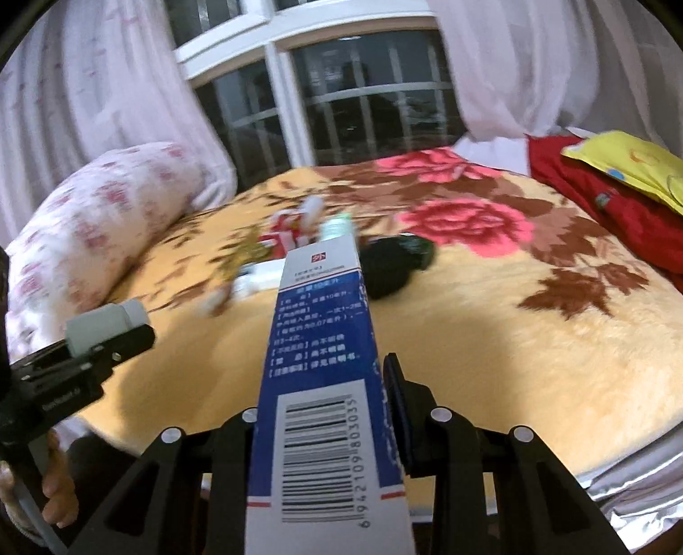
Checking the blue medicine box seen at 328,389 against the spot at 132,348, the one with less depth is the blue medicine box seen at 328,389.
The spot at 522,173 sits 46 cm from the camera.
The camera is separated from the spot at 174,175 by 60 cm.
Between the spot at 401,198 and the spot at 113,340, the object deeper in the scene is the spot at 401,198.
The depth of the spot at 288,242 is 35 cm.
